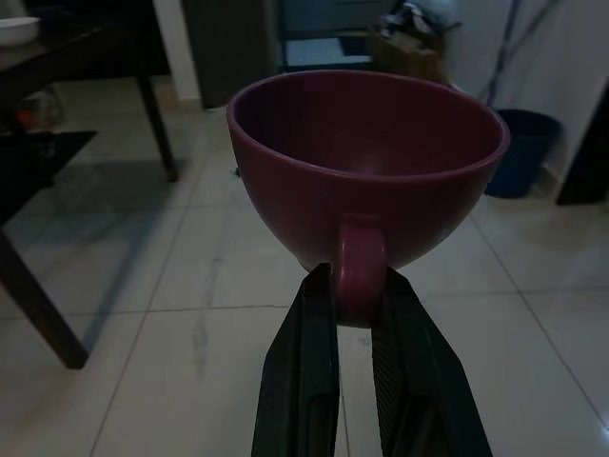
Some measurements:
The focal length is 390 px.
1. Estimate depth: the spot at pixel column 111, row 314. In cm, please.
About 113.5 cm from the camera.
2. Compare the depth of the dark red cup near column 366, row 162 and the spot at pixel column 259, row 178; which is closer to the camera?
I'd say the spot at pixel column 259, row 178.
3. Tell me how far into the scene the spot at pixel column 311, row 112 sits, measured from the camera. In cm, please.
I'd estimate 16.0 cm.
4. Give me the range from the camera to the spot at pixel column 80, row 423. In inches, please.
I'd estimate 34.8 in.
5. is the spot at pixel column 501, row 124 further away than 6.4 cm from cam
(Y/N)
Y
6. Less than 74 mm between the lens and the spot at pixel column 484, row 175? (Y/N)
N
